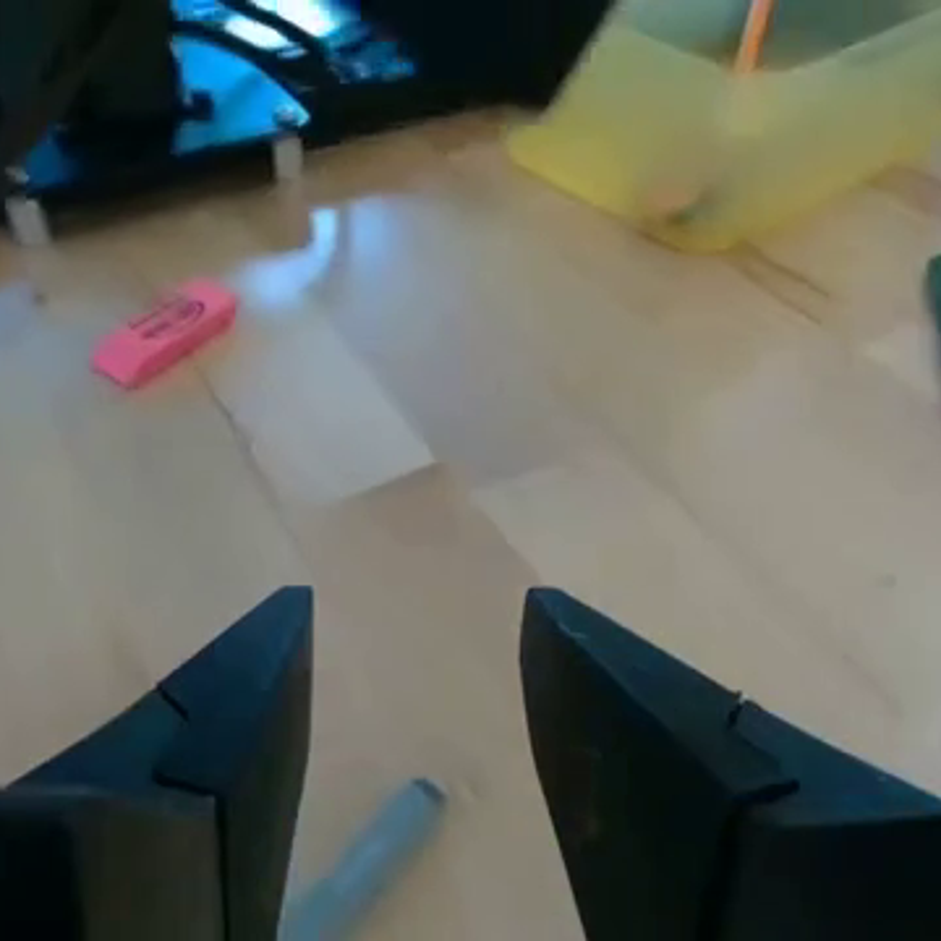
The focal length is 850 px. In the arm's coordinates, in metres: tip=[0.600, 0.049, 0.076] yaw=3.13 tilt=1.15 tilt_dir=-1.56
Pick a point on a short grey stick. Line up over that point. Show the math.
Short grey stick: at (367, 850)
Spot straight below the gripper: (421, 859)
Offset right in the picture ≈ -0.011 m
Offset up in the picture ≈ 0.000 m
Picture right, in the arm's axes = (cos(yaw), sin(yaw)) = (cos(3.13), sin(3.13)) = (-1.000, 0.012)
Picture up, in the arm's axes = (-sin(yaw), cos(yaw)) = (-0.012, -1.000)
Move = offset right * picture right + offset up * picture up = -0.011 * (-1.000, 0.012) + 0.000 * (-0.012, -1.000) = (0.011, 0.000) m
New position = tip + move = (0.600, 0.049) + (0.011, 0.000) = (0.611, 0.049) m
Length of the move = sqrt(0.011^2 + 0.000^2) = 0.011 m
Lined up before the move (within 0.02 m)? 0.011 < 0.02, so yes
